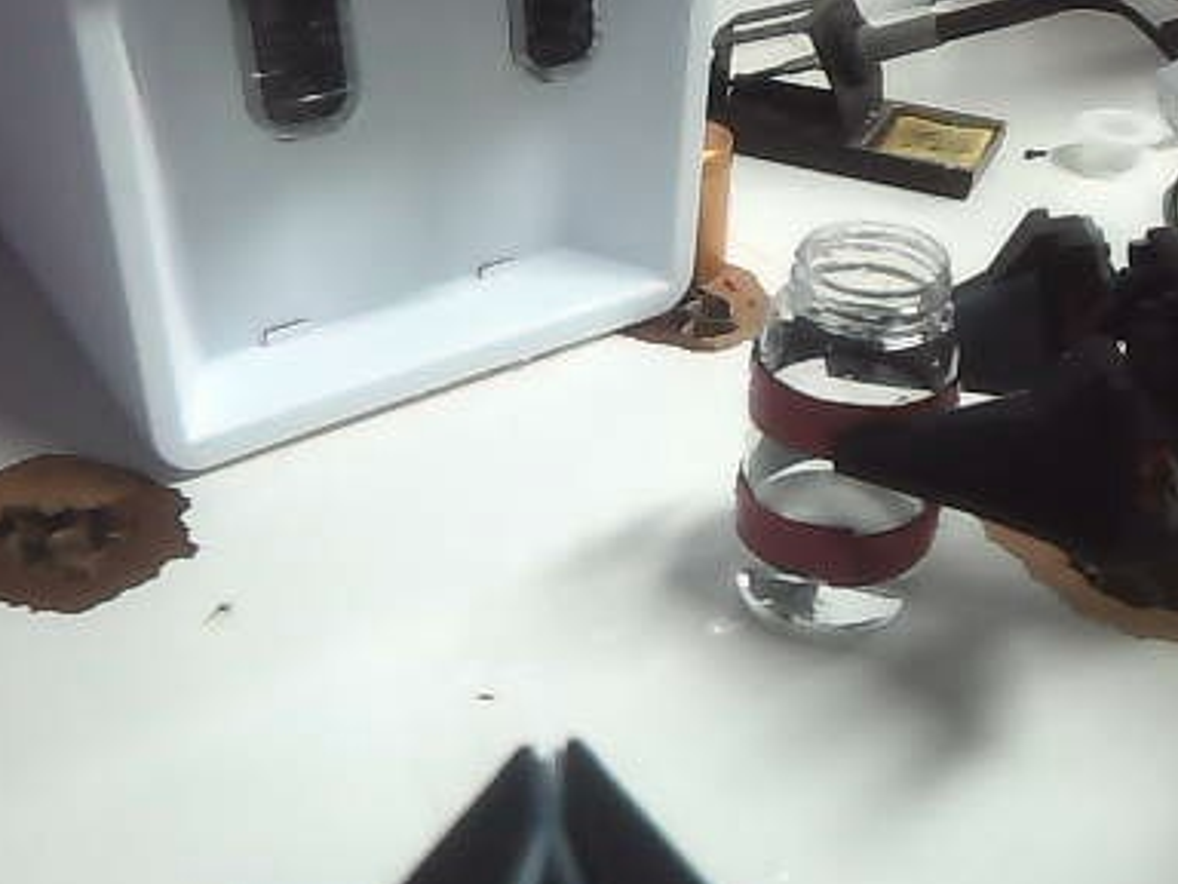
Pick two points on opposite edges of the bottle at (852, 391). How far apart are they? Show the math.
Actual size ≈ 13.5 cm
Endpoints: (822, 637), (873, 223)
Size in the image = √((873 - 822)² + (637 - 223)²) = 417 px
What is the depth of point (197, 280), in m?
0.54
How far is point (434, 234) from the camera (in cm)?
59.2
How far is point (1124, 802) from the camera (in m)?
0.41
